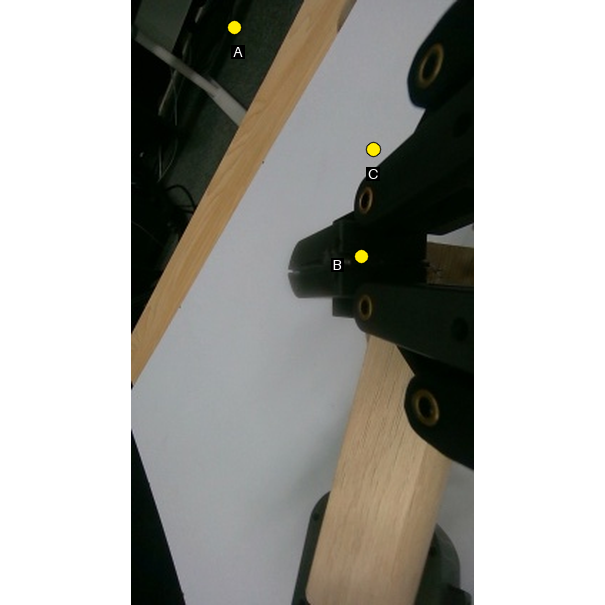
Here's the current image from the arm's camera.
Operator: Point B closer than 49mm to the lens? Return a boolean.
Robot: false
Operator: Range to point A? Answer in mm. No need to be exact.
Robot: about 1450mm
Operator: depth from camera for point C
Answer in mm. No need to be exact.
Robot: about 235mm
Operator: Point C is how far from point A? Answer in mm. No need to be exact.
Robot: about 1732mm
